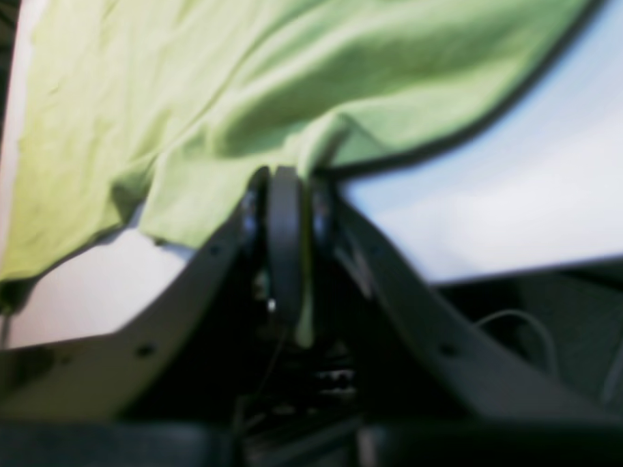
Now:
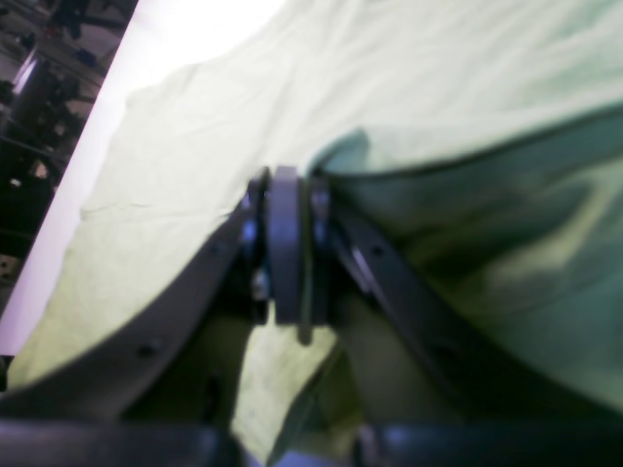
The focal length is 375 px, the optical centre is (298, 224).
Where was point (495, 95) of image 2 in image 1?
out of view
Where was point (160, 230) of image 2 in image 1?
[77, 79]
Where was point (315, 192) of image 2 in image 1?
on the gripper
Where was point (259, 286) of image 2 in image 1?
on the gripper
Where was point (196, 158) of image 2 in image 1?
[89, 9]
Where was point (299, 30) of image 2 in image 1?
out of view
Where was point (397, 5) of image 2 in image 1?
out of view
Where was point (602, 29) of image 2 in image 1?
out of view
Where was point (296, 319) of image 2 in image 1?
on the gripper
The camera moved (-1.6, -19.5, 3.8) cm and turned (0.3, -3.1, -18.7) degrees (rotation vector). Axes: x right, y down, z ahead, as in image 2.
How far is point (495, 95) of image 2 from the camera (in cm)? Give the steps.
Same point in image 1: out of view, so can't triangulate
Depth ≈ 16.0 cm
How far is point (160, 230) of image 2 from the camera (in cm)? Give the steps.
Same point in image 1: (77, 79)
Lens distortion: small
With the camera's turn undone = (77, 79) rotated by (-0.3, 3.1, 18.7) degrees = (159, 27)
Parallax in y = 27 - 230 = -203 px
Pixels from centre = 27 - 224 = -197 px
Depth = (focal length * move down - pixels from centre * move ahead) / parallax = (375 * (-19.5) - (-197) * 3.8) / (-203) = (-7312.5 - (-748.6)) / (-203) = -6563.9 / (-203) = 32.3 cm
